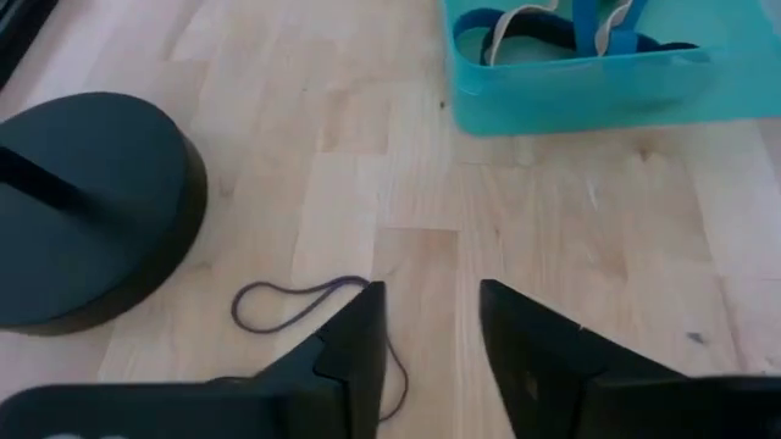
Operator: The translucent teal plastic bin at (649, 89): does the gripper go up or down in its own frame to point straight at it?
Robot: Up.
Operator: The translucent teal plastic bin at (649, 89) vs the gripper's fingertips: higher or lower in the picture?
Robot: Higher.
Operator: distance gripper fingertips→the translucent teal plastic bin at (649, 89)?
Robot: Around 20.6 cm.
